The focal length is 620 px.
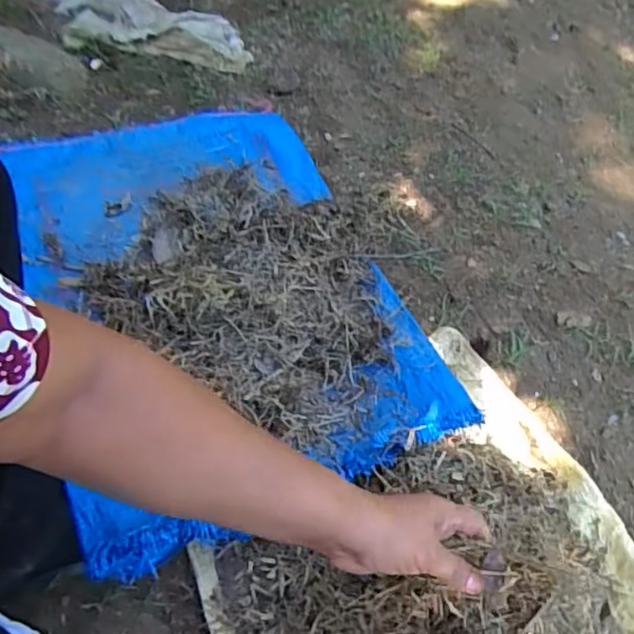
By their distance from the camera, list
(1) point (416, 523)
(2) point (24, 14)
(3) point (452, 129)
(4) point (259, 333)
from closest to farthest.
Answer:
(1) point (416, 523) < (4) point (259, 333) < (3) point (452, 129) < (2) point (24, 14)

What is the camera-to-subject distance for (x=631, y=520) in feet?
2.33

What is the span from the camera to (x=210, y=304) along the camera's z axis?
788mm

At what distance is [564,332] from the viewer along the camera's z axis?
0.88m

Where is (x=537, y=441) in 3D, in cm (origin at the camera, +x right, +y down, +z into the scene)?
(27.4, 15.4, 76.3)

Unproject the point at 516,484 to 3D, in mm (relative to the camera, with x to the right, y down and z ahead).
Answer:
(221, 186, 686)

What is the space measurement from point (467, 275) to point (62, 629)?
2.234 feet

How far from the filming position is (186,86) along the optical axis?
1.24 metres

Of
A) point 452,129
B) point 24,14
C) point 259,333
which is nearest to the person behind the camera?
point 259,333

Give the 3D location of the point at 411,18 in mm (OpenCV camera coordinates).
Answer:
(222, -697, 1434)

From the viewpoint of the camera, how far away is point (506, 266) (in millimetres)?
963

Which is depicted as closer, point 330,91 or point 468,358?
point 468,358

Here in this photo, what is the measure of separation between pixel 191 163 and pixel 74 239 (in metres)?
0.25

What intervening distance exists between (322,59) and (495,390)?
2.821 ft

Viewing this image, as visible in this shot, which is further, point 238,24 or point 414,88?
point 238,24

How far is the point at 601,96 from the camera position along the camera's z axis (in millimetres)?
1304

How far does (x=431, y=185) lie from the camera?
3.529 feet

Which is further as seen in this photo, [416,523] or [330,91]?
[330,91]

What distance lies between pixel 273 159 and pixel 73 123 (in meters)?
0.36

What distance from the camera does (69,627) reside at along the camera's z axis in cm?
61.6

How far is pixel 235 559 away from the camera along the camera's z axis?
65.3 cm

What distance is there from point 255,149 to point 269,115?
3.56 inches

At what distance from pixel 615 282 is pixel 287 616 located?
27.02 inches
